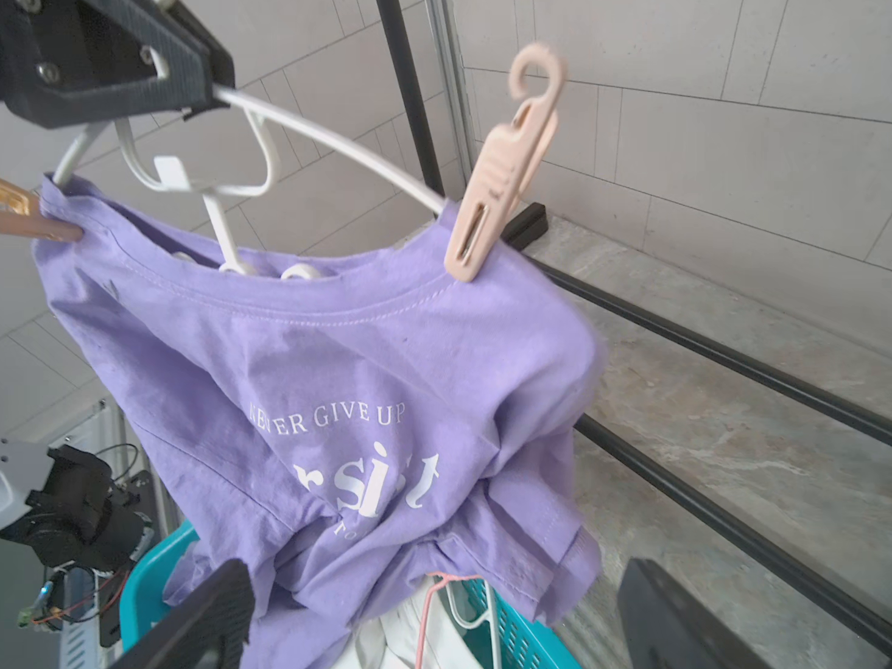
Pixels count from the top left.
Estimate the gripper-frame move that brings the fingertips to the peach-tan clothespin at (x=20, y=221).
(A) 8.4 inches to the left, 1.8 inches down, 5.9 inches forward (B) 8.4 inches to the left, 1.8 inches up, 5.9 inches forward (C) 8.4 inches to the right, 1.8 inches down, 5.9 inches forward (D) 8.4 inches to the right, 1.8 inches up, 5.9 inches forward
B

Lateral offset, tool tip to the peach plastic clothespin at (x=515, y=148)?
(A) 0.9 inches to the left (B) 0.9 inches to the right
B

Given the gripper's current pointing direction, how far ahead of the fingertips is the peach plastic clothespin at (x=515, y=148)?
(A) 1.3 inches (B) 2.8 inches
B

